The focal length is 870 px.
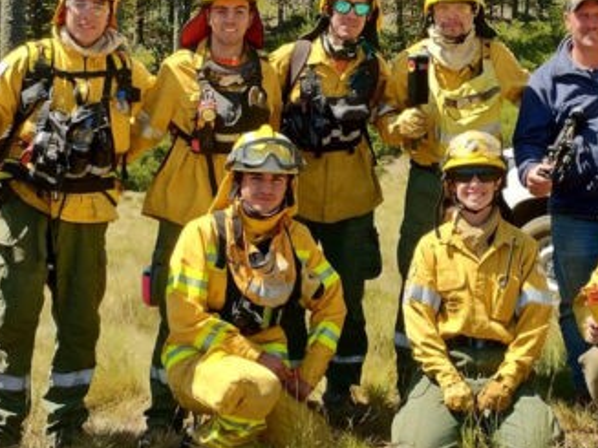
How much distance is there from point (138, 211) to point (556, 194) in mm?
11470

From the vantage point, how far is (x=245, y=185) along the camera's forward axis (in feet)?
13.1

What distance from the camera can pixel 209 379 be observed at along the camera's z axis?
3893 millimetres

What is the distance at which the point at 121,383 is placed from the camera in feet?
18.1

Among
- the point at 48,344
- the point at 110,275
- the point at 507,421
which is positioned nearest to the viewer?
the point at 507,421

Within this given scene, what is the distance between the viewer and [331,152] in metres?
4.72

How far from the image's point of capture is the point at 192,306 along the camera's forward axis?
4.02 m

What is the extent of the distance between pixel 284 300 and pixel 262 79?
119 cm

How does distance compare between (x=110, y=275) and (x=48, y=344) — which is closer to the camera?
(x=48, y=344)

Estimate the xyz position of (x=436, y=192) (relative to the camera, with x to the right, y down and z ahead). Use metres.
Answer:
(0.76, -0.17, 4.75)

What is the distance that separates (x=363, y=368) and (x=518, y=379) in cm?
167

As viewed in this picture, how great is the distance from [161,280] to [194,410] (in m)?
0.76

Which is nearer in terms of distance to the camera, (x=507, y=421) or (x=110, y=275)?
(x=507, y=421)

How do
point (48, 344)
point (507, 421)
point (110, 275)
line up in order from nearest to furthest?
point (507, 421)
point (48, 344)
point (110, 275)

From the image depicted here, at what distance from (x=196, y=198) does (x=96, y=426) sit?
4.74 feet

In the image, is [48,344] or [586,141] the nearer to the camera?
[586,141]

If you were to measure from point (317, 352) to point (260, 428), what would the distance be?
0.42 meters

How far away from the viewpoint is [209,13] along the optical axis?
4.49 m

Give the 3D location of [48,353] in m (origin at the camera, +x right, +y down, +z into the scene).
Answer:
(-1.71, 0.89, 6.39)

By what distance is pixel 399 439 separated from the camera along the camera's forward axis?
398 centimetres

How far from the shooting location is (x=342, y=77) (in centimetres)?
472

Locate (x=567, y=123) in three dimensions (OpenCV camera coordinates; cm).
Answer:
(138, -51, 430)

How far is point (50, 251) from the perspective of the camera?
443cm
